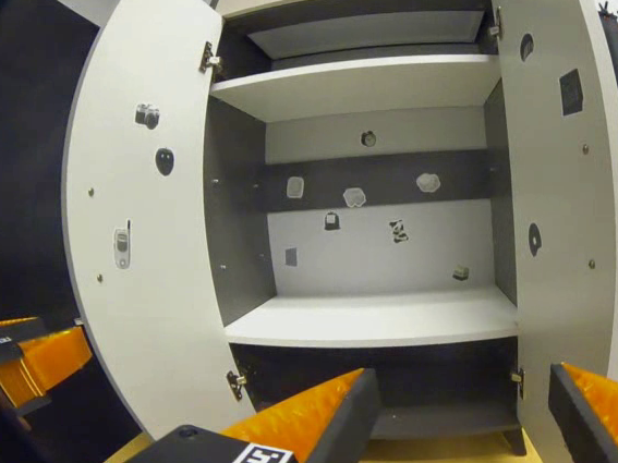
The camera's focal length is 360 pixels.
In camera coordinates, the spot at (194, 352) has a depth of 508 millimeters.
Of the two, the spot at (458, 319) and the spot at (364, 239), the one nearest the camera is the spot at (458, 319).
Looking through the camera, the spot at (315, 168) is about 810 millimeters away.
As the crow flies, the spot at (315, 168) to the spot at (234, 413) is 611 millimeters.
From the viewpoint of this photo, the spot at (569, 340) is 235 millimeters away.
The range from the camera to the spot at (234, 413) is 548 millimeters.
Measured from the camera, the spot at (255, 240) is 792 millimeters away.
